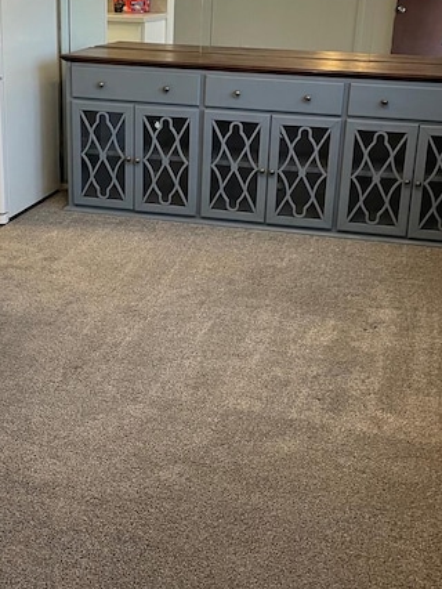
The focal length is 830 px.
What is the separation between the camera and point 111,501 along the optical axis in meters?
2.08

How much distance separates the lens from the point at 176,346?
2926 millimetres

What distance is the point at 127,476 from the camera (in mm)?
2184

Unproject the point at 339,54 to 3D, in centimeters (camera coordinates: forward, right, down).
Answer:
(443, 64, -129)

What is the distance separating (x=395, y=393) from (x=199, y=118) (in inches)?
79.2

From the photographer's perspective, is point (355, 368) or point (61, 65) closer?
point (355, 368)

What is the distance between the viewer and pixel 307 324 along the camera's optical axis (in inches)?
124

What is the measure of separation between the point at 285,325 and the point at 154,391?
717 millimetres

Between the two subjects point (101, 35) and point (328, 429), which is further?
point (101, 35)

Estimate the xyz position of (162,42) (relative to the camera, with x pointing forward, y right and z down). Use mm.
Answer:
(4748, -343, -1471)

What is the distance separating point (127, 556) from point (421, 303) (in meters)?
1.90

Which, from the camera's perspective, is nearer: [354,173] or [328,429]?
[328,429]

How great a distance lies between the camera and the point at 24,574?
182cm

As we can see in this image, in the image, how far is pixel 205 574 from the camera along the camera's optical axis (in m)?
1.86

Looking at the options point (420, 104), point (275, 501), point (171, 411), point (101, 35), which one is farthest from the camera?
point (101, 35)

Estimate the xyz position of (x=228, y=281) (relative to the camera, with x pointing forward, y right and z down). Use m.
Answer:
(3.54, 0.03, -0.06)

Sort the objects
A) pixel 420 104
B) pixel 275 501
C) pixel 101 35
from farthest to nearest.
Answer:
pixel 101 35 > pixel 420 104 > pixel 275 501

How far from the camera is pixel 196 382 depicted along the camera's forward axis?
8.82 ft

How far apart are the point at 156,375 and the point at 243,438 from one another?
0.45 m

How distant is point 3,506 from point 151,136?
2591 millimetres

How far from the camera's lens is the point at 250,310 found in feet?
10.7

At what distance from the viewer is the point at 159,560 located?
6.20ft

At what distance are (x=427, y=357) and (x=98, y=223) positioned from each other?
1982mm
